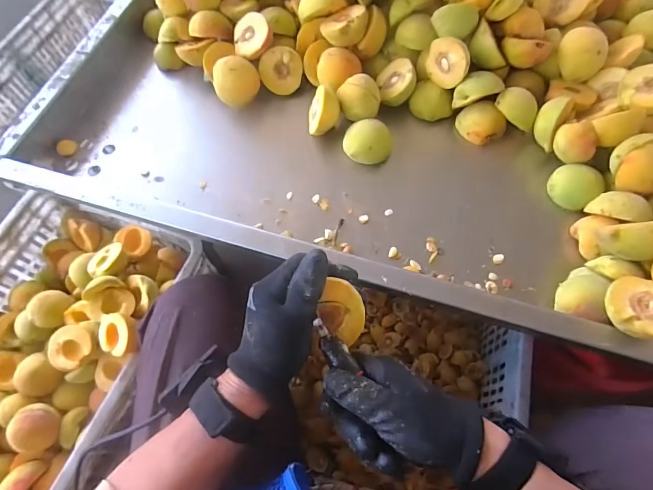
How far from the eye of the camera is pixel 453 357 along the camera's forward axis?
2.346ft

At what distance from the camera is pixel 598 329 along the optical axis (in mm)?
392

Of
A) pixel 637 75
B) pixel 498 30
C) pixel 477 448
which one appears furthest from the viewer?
pixel 498 30

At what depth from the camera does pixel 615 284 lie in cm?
38.8

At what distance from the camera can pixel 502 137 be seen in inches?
21.84

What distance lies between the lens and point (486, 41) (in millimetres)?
524

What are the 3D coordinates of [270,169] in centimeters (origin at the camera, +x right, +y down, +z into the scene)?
(-7.9, -10.4, 55.8)

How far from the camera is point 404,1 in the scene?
0.546 meters

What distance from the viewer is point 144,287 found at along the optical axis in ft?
2.027

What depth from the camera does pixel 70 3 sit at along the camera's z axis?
3.273ft

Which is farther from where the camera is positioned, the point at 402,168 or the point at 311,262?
the point at 402,168

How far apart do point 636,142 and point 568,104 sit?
96mm

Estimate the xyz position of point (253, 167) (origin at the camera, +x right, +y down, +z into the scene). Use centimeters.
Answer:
(-10.4, -10.9, 56.4)

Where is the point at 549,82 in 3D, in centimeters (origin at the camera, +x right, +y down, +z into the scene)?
(30.3, -22.1, 55.2)

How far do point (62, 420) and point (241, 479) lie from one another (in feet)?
1.300

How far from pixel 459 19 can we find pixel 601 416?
1.577 feet

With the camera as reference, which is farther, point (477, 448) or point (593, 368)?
point (593, 368)

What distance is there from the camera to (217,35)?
0.616m

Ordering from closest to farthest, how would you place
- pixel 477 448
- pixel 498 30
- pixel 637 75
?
pixel 477 448 → pixel 637 75 → pixel 498 30

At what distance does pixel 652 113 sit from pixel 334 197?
15.08 inches

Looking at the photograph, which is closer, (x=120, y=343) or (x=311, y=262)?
(x=311, y=262)

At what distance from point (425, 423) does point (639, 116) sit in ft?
1.409

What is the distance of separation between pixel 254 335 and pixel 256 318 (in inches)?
0.53
